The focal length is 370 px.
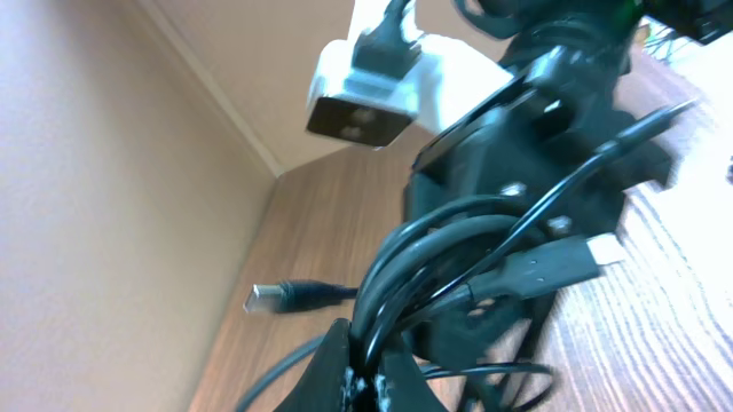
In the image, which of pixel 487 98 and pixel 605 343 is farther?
pixel 605 343

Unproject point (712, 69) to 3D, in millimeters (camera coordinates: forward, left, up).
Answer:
(528, -496, 198)

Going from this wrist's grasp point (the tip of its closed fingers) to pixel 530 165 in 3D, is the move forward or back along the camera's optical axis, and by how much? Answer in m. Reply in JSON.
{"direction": "forward", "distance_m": 0.037}

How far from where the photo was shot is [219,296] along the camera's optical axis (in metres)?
0.666

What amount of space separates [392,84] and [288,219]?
2.169ft

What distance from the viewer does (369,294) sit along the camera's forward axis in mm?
90

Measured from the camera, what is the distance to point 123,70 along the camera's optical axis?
0.631 meters

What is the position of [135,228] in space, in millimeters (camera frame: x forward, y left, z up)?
(564, 354, -33)

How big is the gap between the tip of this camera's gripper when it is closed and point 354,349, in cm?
1.2

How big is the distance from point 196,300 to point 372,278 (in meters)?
0.615

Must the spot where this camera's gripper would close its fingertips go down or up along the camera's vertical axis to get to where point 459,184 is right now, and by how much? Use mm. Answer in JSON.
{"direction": "up", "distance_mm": 42}

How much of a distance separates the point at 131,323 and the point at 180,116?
1.312 ft

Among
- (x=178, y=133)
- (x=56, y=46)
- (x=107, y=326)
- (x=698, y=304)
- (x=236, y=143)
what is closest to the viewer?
(x=698, y=304)

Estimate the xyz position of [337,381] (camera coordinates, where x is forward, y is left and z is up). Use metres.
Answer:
(0.063, 0.005, -0.030)

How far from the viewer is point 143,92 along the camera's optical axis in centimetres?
65.6

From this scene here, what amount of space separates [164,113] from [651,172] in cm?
74.8

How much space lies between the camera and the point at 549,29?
0.171 meters

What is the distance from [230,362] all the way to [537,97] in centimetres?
57.4

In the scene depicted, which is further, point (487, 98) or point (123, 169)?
point (123, 169)

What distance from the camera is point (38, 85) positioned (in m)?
0.503

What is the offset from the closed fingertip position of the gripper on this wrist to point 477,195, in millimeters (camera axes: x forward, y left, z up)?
(32, -39, 38)

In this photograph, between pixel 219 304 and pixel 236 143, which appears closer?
pixel 219 304

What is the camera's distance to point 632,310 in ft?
1.164

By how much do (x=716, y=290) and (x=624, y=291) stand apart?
0.069 m

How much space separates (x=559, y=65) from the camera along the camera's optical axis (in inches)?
5.49

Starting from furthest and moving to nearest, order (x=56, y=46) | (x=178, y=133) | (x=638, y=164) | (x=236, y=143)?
(x=236, y=143)
(x=178, y=133)
(x=56, y=46)
(x=638, y=164)

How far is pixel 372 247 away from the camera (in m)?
0.593
